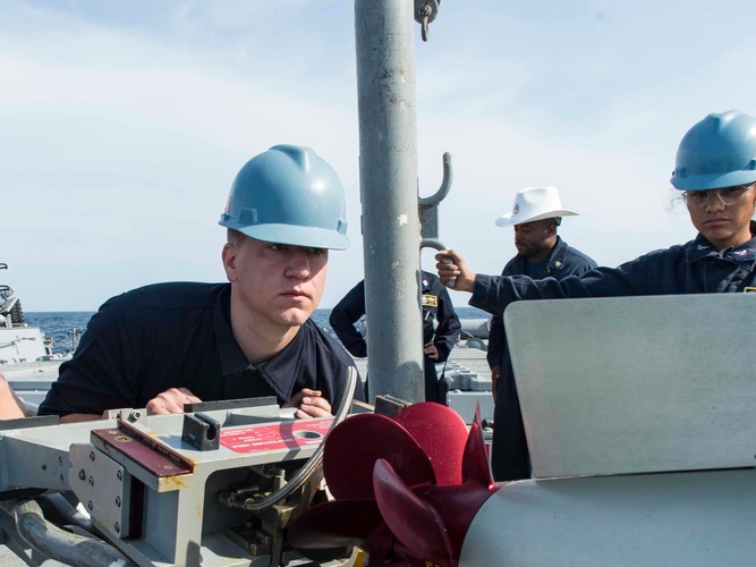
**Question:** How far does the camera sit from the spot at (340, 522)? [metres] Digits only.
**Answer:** 1.988

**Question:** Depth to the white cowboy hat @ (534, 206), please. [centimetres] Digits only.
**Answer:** 463.7

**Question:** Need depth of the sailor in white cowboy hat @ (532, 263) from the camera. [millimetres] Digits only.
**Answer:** 4600

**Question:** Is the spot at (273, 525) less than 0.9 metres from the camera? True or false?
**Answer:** false

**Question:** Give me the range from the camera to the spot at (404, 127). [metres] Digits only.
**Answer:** 3.371

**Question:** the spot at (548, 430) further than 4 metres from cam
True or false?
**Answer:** false

